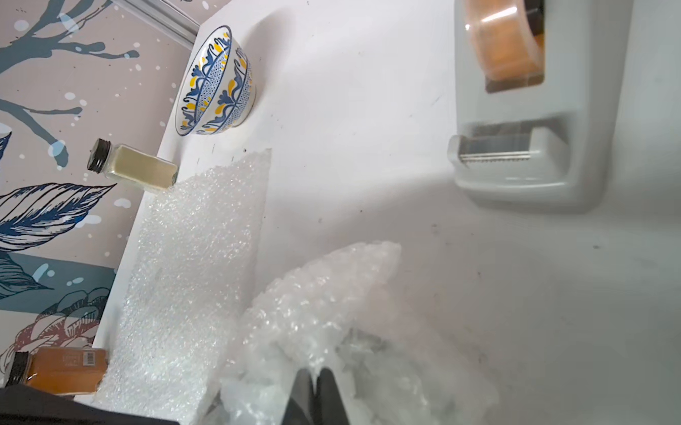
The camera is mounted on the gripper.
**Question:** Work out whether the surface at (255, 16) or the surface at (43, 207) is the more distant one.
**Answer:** the surface at (43, 207)

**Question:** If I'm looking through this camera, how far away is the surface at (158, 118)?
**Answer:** ~0.641 m

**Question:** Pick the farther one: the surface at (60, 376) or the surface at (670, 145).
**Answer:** the surface at (60, 376)

